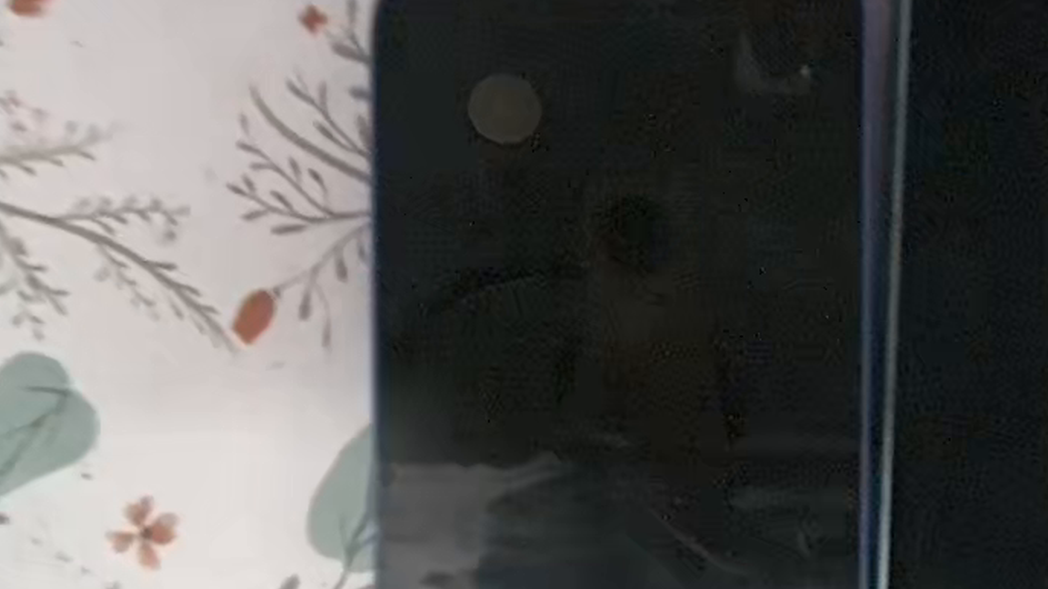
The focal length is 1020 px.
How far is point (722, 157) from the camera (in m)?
0.148
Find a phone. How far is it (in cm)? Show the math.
Position in the image: (620, 167)
Edge pixels: (377, 477), (864, 477)
Span in the image = 864 - 377 = 487 px
Physical span ~ 7.2 cm
Depth = focal length * physical span / span in the image = 1020 * 7.2 / 487 = 15.1 cm
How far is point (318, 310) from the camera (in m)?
0.166
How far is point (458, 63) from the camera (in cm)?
15.2
